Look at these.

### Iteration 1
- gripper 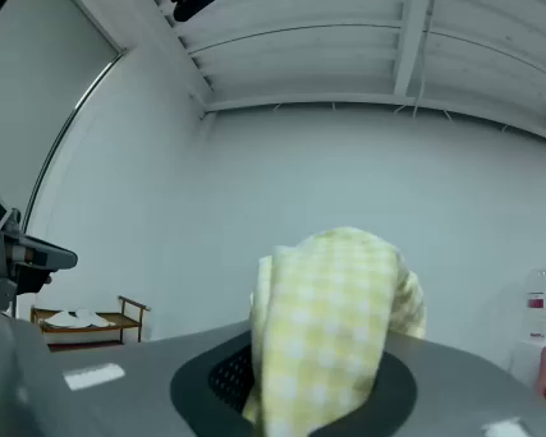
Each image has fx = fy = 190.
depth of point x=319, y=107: 5.3 feet

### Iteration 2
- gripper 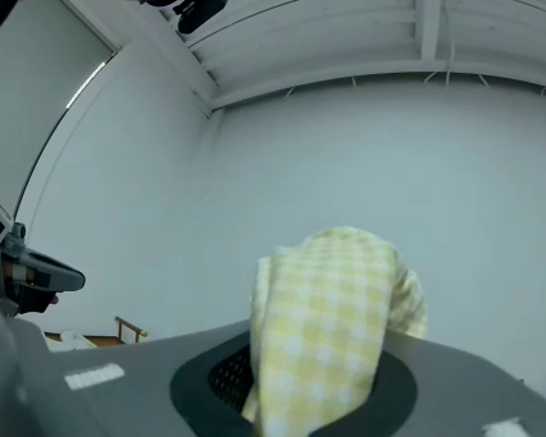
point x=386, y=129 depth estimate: 3.3 feet
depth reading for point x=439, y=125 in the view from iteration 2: 2.8 feet
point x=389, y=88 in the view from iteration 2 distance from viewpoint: 3.6 feet
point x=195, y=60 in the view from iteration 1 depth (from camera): 5.1 feet
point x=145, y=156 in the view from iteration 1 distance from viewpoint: 4.8 feet
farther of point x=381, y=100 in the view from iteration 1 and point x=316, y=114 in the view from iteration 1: point x=316, y=114 in the view from iteration 1
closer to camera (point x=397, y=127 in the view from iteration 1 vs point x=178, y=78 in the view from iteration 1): point x=397, y=127 in the view from iteration 1
